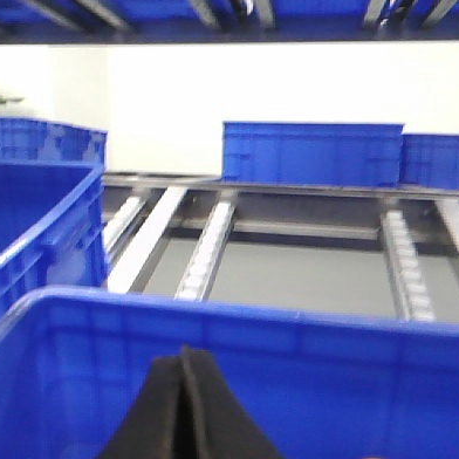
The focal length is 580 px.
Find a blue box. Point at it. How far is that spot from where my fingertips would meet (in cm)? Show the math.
Where the fingertips would meet: pixel (185, 397), depth ≈ 11.7 cm
Blue box: pixel (285, 153), depth ≈ 143.6 cm
Ahead = object depth - fingertip depth = 143.6 - 11.7 = 131.9 cm
Right of the fingertips ≈ 28.1 cm
Down from the fingertips ≈ -24.5 cm
Total distance = sqrt(ahead^2 + right^2 + down^2) = sqrt(131.9^2 + 28.1^2 + (-24.5)^2) = 137.1 cm
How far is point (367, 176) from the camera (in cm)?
140.1
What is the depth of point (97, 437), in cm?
51.2
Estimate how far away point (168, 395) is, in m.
0.094
